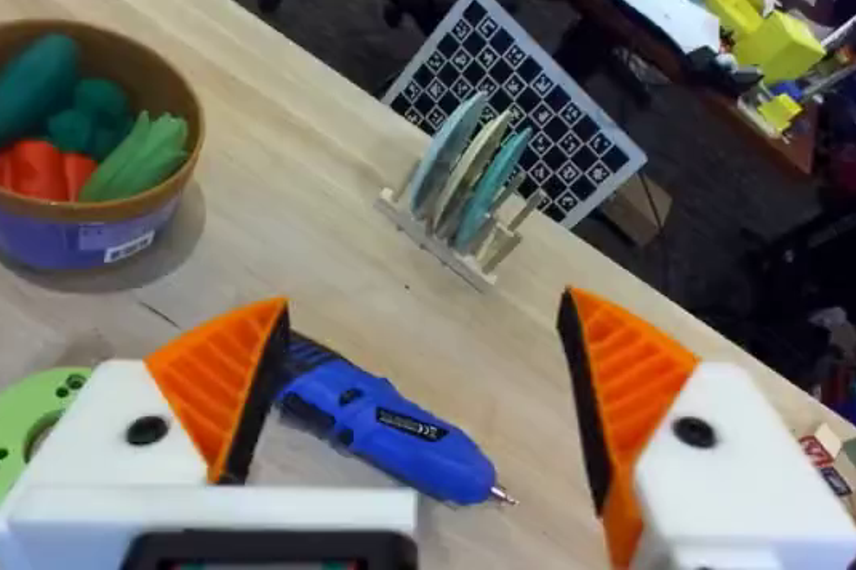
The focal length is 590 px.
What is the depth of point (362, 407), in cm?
37.3
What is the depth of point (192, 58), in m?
0.52
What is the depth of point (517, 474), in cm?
44.3
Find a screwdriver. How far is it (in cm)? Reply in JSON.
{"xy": [346, 402], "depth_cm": 37.2}
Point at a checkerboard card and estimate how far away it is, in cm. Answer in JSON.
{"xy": [479, 56], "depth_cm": 149.3}
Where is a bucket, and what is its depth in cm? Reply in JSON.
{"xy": [55, 234], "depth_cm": 31.4}
